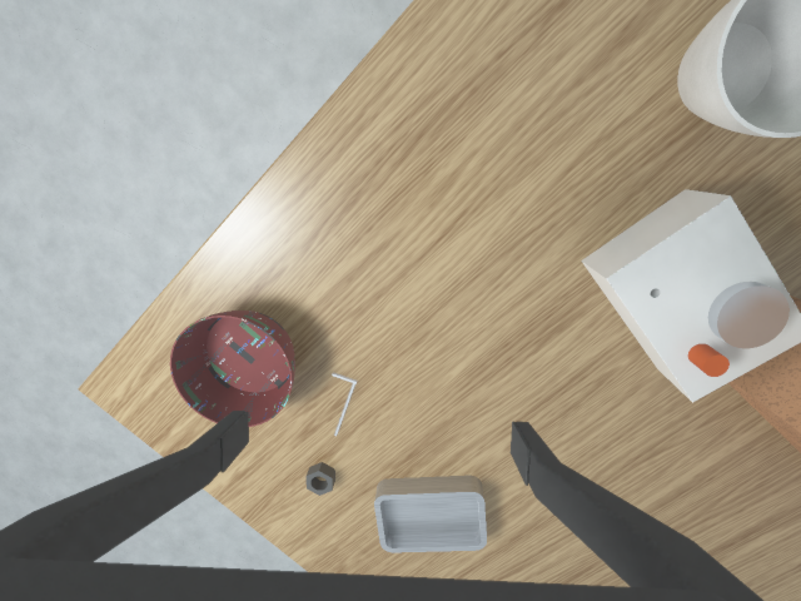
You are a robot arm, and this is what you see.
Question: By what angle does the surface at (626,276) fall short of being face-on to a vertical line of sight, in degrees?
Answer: 1

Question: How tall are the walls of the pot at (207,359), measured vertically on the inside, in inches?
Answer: 1.6

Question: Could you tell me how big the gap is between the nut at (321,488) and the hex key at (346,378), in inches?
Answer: 1.4

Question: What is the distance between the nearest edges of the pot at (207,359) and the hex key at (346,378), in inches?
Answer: 1.3

